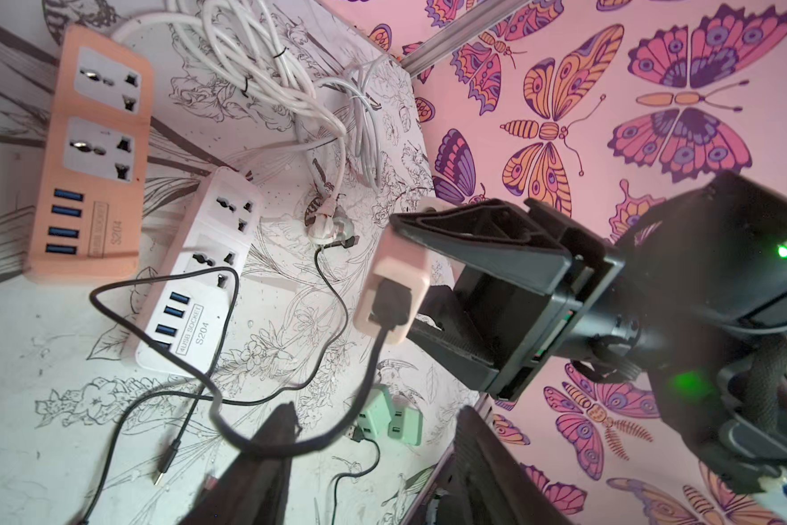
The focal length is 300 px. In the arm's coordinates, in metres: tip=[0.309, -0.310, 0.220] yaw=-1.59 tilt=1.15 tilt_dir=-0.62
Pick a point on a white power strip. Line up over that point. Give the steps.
White power strip: at (196, 267)
Where the gripper would land: (150, 401)
Gap right in the picture: about 0.000 m
Gap up in the picture: about 0.087 m
Picture right, in the arm's axes = (cos(yaw), sin(yaw)) = (cos(-1.59), sin(-1.59)) = (-0.019, -1.000)
Picture up, in the arm's axes = (-sin(yaw), cos(yaw)) = (1.000, -0.019)
Move = gap right * picture right + gap up * picture up = 0.000 * (-0.019, -1.000) + 0.087 * (1.000, -0.019) = (0.087, -0.002) m
Target = tip + move = (0.309, -0.310) + (0.087, -0.002) = (0.396, -0.312) m
Distance to move = sqrt(0.087^2 + (-0.002)^2) = 0.087 m
Lined up already (within 0.02 m)? 0.087 >= 0.02, so no
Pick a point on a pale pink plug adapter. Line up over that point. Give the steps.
Pale pink plug adapter: at (398, 260)
Where the gripper would land: (150, 401)
Gap right in the picture: about 0.013 m
Gap up in the picture: about 0.055 m
Picture right, in the arm's axes = (cos(yaw), sin(yaw)) = (cos(-1.59), sin(-1.59)) = (-0.019, -1.000)
Picture up, in the arm's axes = (-sin(yaw), cos(yaw)) = (1.000, -0.019)
Move = gap right * picture right + gap up * picture up = 0.013 * (-0.019, -1.000) + 0.055 * (1.000, -0.019) = (0.055, -0.014) m
Target = tip + move = (0.309, -0.310) + (0.055, -0.014) = (0.364, -0.324) m
Distance to move = sqrt(0.055^2 + (-0.014)^2) = 0.057 m
Lined up already (within 0.02 m)? 0.057 >= 0.02, so no
